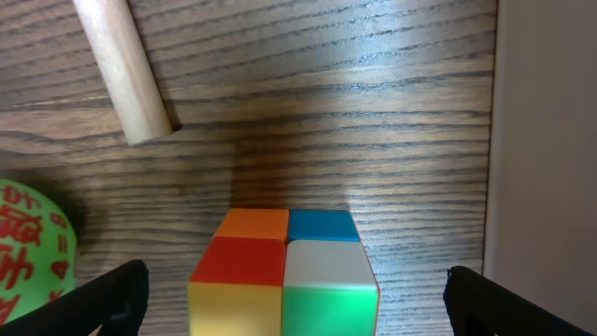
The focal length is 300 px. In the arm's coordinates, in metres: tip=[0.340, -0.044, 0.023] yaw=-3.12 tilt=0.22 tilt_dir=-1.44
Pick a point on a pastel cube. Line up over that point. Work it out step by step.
Pastel cube: at (330, 285)
Spot straight below the gripper: (296, 276)
Error right in the image ≈ 0.009 m
Error up in the image ≈ 0.009 m, after correcting for the viewing angle (in raw pixels, the point is below the landing spot)
Image right, in the arm's axes = (cos(yaw), sin(yaw)) = (cos(-3.12), sin(-3.12)) = (-1.000, -0.022)
Image up, in the arm's axes = (-sin(yaw), cos(yaw)) = (0.022, -1.000)
Move = error right × image right + error up × image up = 0.009 × (-1.000, -0.022) + 0.009 × (0.022, -1.000) = (-0.009, -0.009) m
Goal = tip + move = (0.340, -0.044) + (-0.009, -0.009) = (0.331, -0.053) m
Distance to move = √((-0.009)² + (-0.009)²) = 0.013 m
Lined up to begin with (within 0.02 m)? 0.013 < 0.02, so yes
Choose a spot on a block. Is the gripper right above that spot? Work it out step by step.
Block: at (315, 224)
Spot straight below the gripper: (296, 276)
Error right in the image ≈ 0.007 m
Error up in the image ≈ 0.010 m
Image right, in the arm's axes = (cos(yaw), sin(yaw)) = (cos(-3.12), sin(-3.12)) = (-1.000, -0.022)
Image up, in the arm's axes = (-sin(yaw), cos(yaw)) = (0.022, -1.000)
Move = error right × image right + error up × image up = 0.007 × (-1.000, -0.022) + 0.010 × (0.022, -1.000) = (-0.007, -0.010) m
Goal = tip + move = (0.340, -0.044) + (-0.007, -0.010) = (0.333, -0.054) m
Distance to move = √((-0.007)² + (-0.010)²) = 0.012 m
Lined up (within 0.02 m)? 0.012 < 0.02, so yes
